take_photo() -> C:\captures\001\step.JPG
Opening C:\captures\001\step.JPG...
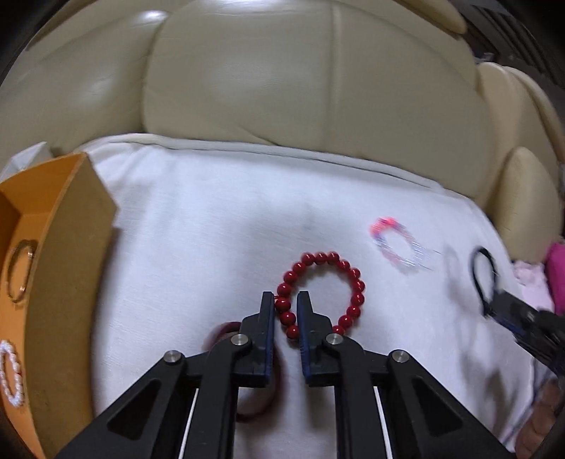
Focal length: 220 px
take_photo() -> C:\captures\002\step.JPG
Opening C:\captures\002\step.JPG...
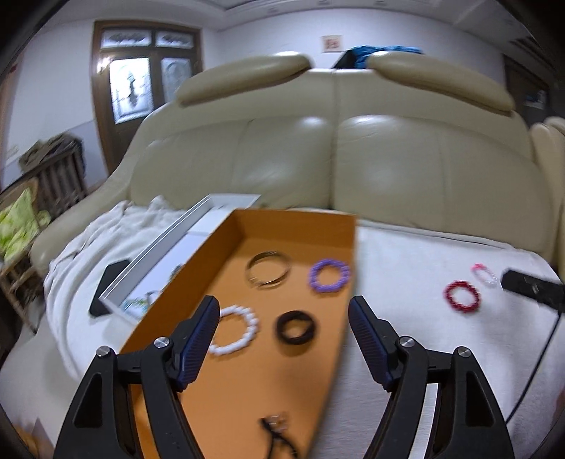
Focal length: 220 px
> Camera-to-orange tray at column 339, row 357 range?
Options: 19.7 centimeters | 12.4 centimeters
19.7 centimeters
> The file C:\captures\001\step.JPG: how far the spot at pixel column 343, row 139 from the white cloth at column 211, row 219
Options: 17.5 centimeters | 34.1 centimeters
17.5 centimeters
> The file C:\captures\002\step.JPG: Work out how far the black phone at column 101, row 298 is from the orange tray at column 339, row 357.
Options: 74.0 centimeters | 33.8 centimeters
33.8 centimeters
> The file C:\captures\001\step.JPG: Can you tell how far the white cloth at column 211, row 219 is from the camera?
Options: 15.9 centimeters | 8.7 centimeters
15.9 centimeters
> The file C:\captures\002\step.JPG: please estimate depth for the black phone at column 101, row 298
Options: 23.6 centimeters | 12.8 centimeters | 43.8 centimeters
23.6 centimeters
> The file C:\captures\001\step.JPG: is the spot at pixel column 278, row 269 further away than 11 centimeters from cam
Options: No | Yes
Yes
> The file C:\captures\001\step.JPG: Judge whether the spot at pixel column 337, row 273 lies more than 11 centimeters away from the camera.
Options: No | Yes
Yes
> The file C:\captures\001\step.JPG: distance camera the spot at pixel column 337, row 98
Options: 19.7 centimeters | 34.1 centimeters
19.7 centimeters
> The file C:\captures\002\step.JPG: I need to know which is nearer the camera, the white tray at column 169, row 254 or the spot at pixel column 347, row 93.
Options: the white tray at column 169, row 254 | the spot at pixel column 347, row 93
the white tray at column 169, row 254
